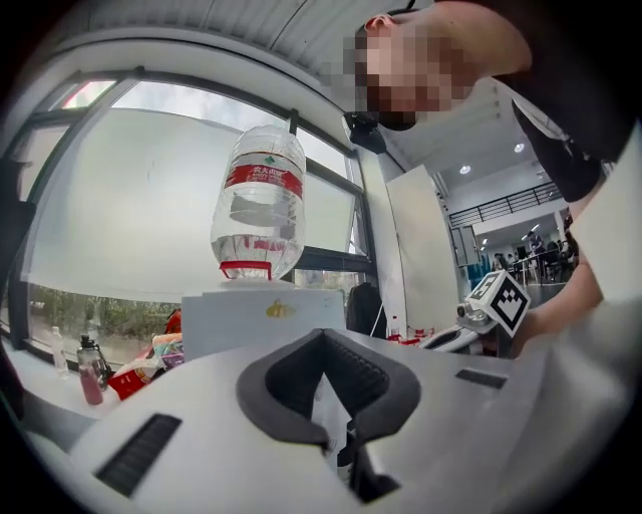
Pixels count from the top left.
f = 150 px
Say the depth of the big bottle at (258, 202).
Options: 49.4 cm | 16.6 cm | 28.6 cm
28.6 cm
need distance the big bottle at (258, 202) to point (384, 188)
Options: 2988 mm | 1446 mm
1446 mm
